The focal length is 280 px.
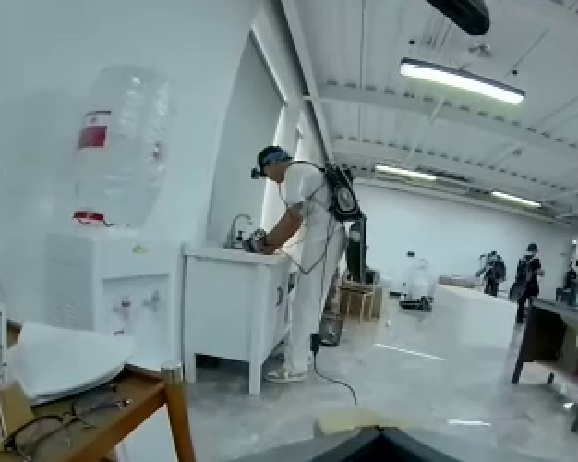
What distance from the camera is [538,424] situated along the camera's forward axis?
944mm

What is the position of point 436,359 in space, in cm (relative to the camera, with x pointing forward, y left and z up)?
(208.7, -130.3, -115.7)

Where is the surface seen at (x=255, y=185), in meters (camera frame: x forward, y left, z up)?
(2.940, 0.340, 0.459)

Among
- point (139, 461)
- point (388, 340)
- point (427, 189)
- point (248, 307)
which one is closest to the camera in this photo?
point (139, 461)

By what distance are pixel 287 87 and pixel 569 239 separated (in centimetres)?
494.9

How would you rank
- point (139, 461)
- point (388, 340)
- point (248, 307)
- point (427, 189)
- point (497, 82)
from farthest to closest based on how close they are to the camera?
1. point (427, 189)
2. point (388, 340)
3. point (497, 82)
4. point (248, 307)
5. point (139, 461)

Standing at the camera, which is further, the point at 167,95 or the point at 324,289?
the point at 324,289

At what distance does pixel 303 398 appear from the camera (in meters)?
1.424

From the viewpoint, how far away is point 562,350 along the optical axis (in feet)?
4.455

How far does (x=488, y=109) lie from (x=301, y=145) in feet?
8.626

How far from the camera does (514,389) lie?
143.0 cm

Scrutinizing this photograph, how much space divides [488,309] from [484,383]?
4.519 ft

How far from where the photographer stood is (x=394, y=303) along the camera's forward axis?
4393 millimetres

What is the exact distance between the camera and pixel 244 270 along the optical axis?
1.511 metres

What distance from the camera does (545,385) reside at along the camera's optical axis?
142.2 centimetres

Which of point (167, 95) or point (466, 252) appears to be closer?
point (167, 95)

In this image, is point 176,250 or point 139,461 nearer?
point 139,461

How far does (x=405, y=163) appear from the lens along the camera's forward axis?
172.64 inches

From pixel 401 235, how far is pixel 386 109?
1.980 meters

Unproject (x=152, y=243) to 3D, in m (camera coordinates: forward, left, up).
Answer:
(0.828, 0.401, -0.025)

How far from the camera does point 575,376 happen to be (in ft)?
3.544

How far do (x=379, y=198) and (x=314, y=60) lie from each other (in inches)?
93.28

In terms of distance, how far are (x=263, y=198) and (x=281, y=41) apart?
5.248ft
